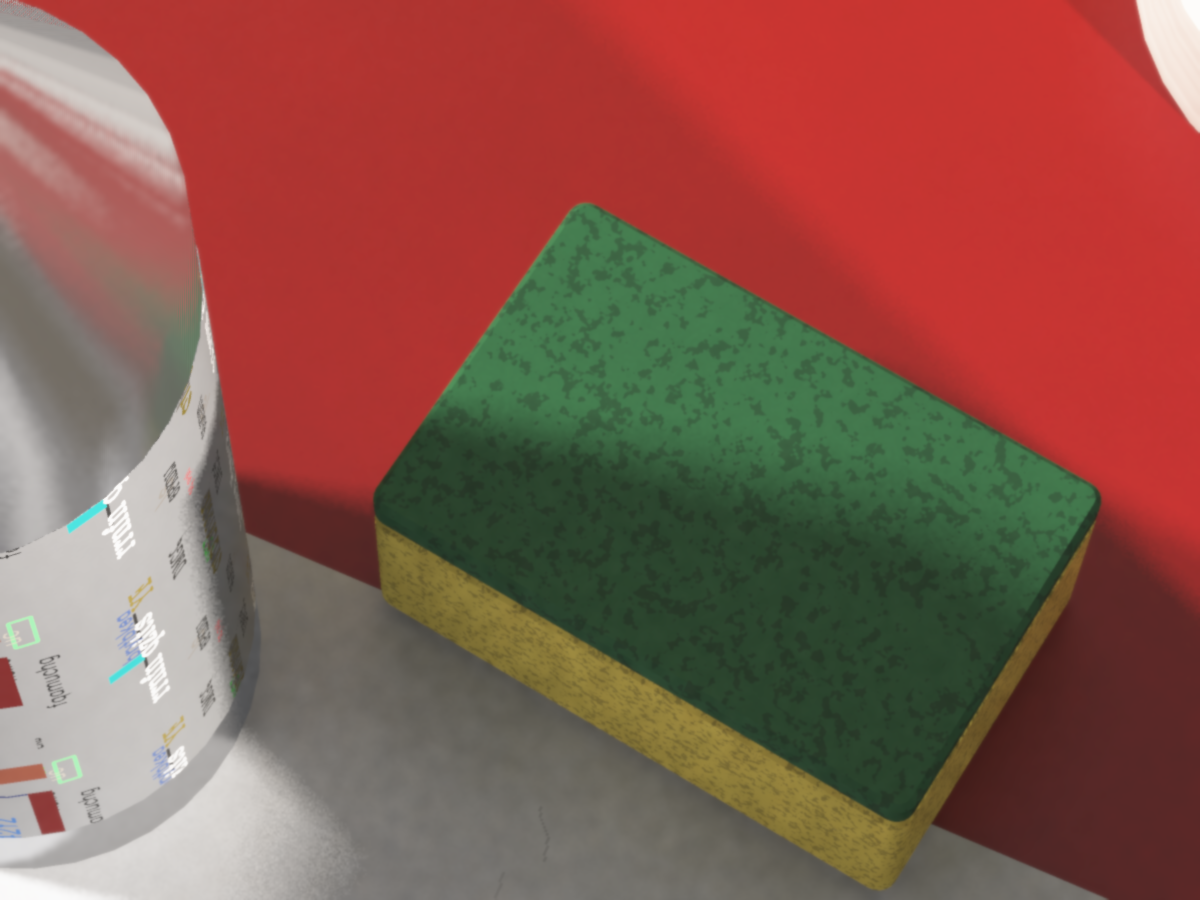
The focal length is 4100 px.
* **measured depth of the point at [1156, 113]:** 26.1 inches
* **the point at [488, 535] depth (from camera):** 23.1 inches
* **the sponge at [731, 542] z distance from camera:** 23.1 inches
